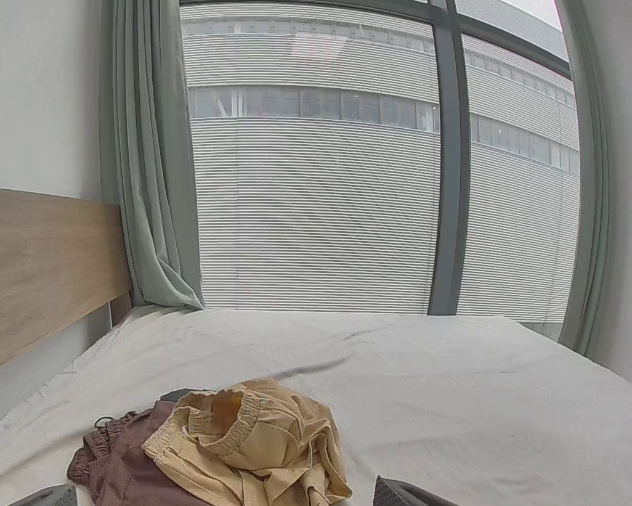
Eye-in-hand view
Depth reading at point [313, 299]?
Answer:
Approximately 1.61 metres
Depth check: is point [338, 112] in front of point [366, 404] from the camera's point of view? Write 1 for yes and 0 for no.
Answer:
0
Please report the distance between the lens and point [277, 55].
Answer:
Approximately 1.54 metres
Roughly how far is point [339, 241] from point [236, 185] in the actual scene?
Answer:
Approximately 0.57 metres
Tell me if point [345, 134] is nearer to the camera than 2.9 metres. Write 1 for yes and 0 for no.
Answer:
1
